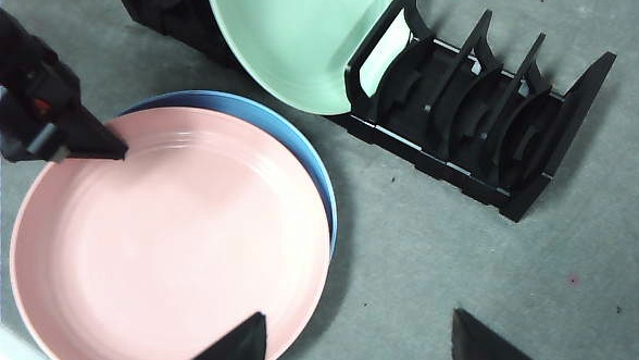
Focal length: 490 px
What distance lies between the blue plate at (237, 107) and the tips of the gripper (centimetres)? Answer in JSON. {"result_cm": 30.9}
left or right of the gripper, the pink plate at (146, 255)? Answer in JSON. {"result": "left"}
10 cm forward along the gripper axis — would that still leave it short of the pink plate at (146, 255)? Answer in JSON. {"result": true}
